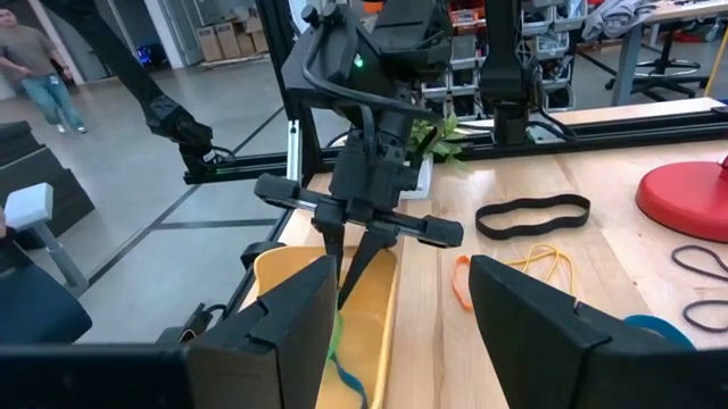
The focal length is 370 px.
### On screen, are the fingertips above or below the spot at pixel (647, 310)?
Above

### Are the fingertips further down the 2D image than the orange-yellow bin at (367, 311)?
No

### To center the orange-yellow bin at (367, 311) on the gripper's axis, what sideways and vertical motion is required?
Left 0.9 centimetres and down 18.1 centimetres

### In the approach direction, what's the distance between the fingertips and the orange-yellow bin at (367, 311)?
Approx. 22.4 centimetres

